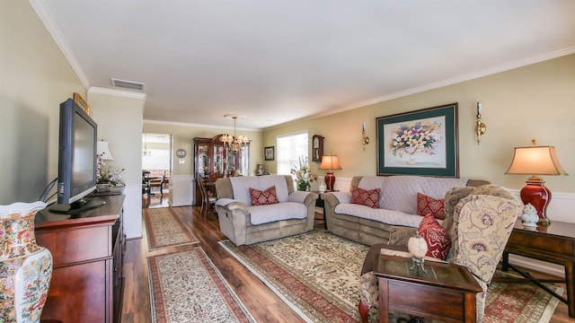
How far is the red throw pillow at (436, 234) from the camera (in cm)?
168.8
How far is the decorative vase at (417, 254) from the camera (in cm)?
140.5
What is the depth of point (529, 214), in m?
2.23
